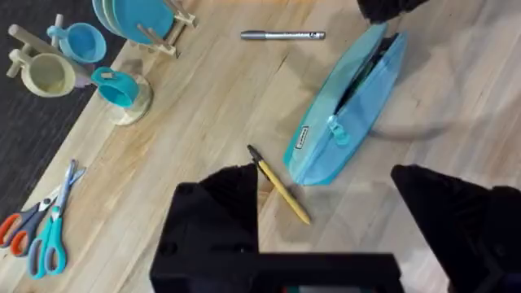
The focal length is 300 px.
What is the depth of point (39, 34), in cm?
198.3
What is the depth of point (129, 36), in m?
0.500
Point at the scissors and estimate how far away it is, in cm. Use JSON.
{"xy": [45, 233], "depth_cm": 52.3}
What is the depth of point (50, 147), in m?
1.736
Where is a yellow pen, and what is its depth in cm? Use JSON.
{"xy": [281, 186], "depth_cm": 42.9}
